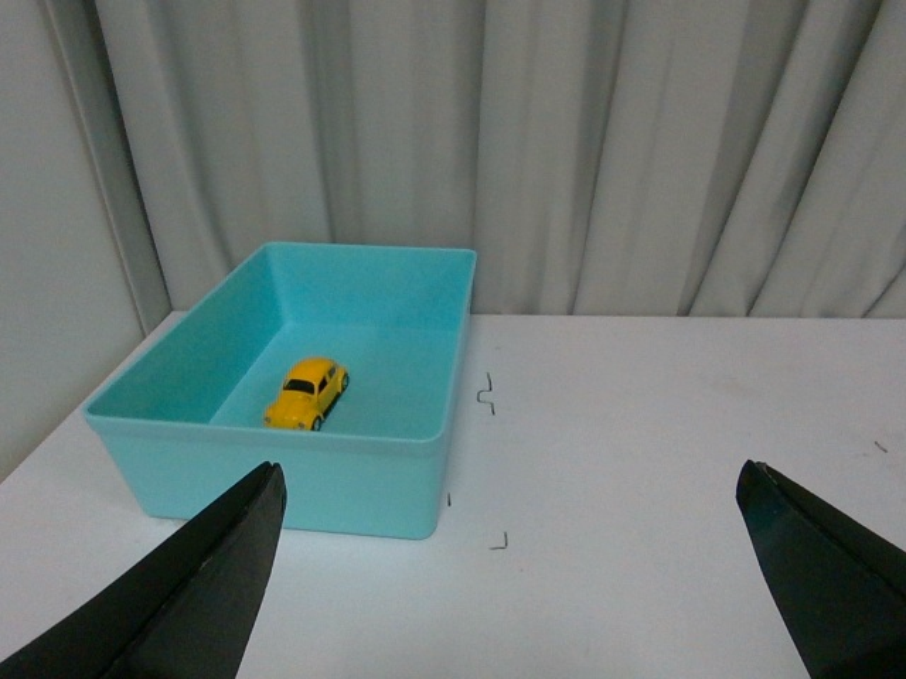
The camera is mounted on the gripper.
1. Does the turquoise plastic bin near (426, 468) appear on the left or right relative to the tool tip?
Left.
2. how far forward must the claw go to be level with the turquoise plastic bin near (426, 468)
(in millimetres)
195 millimetres from the fingertips.
